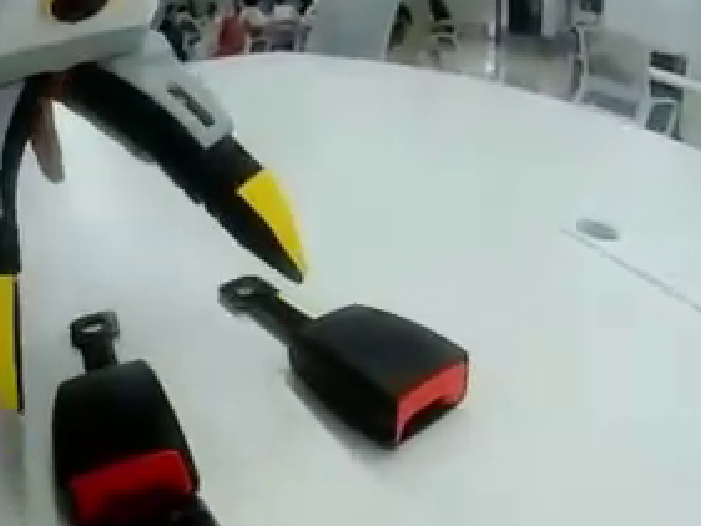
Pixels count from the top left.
The picture puts the spot at <497, 218> at a depth of sixteen inches.
The distance from the camera to the spot at <218, 213> comes out to nine inches.
Relative to the camera, the spot at <550, 58> is deeper than the spot at <575, 228> by one hundred seventy-three inches.
The camera sees the spot at <170, 208> at a depth of seventeen inches.
A straight line from the spot at <218, 213> to the spot at <550, 58> would be two hundred fifteen inches long.
The spot at <183, 412> has a depth from the camera of eight inches.
The depth of the spot at <435, 405> is eight inches.
